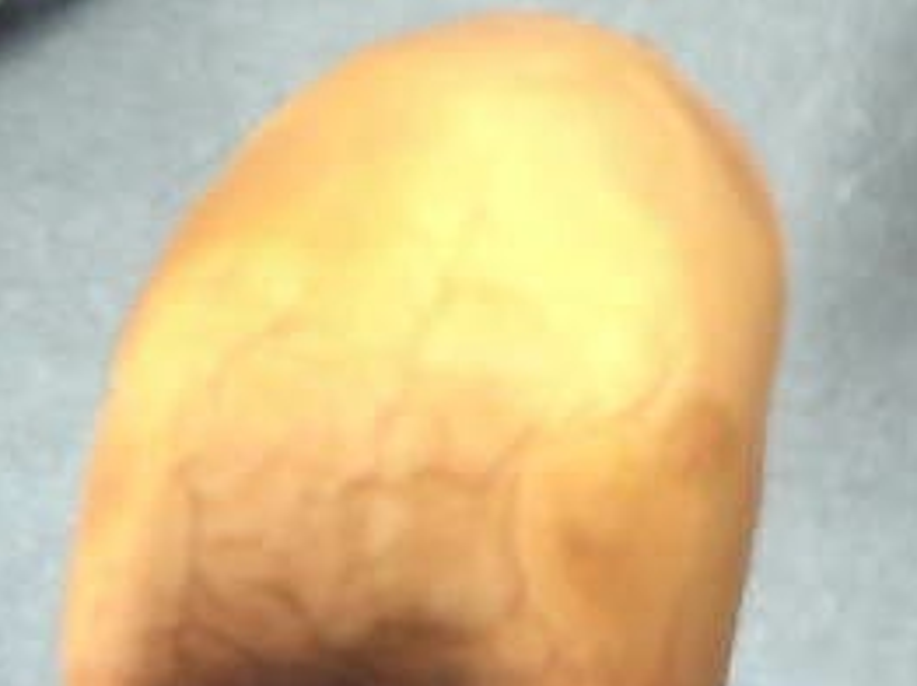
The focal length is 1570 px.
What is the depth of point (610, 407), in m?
0.106
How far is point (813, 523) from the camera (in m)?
0.322
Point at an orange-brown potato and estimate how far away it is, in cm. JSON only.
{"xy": [418, 523], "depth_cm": 10.5}
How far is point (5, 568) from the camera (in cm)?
35.5
